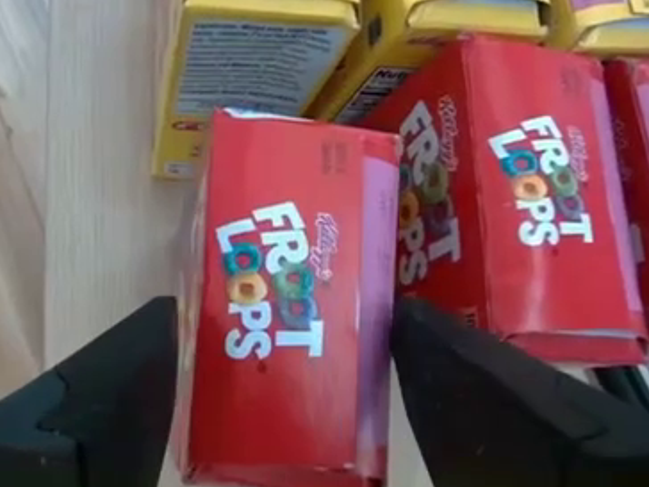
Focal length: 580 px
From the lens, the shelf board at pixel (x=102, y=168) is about 21.8 cm away.
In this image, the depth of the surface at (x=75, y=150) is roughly 21.5 cm.
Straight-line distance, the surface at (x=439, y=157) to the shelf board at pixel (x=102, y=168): 13.8 cm.
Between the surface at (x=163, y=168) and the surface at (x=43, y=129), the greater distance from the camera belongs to the surface at (x=43, y=129).
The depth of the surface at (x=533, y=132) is 13.0 cm.
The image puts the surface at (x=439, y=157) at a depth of 14.1 cm.
